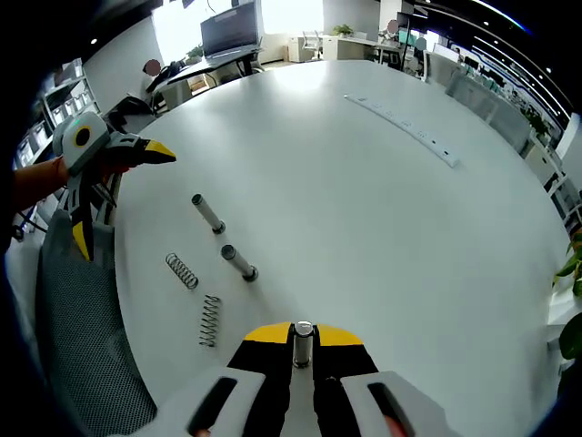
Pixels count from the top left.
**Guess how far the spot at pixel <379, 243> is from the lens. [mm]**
196

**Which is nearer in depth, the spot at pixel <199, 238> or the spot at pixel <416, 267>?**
spot at pixel <416, 267>

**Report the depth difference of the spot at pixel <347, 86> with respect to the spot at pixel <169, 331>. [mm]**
262

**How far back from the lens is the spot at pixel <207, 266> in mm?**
194

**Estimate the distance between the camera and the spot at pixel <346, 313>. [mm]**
165

